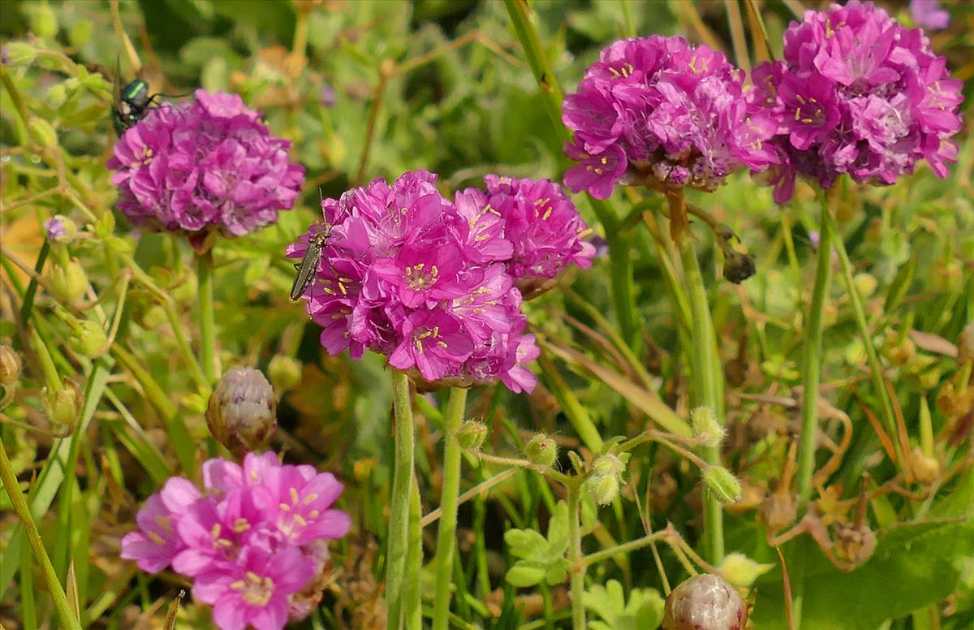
### What's the length of the vector from the flower stalk at 812,353 to point 58,476?
Best guess: 8.3 cm.

### Please tell me the depth of the flower stalk at 812,353 as seen from the camera.
The depth is 17.3 cm.

### Depth of the dry brown grass blade at 625,389 from the viewer?
I'd estimate 17.7 cm.

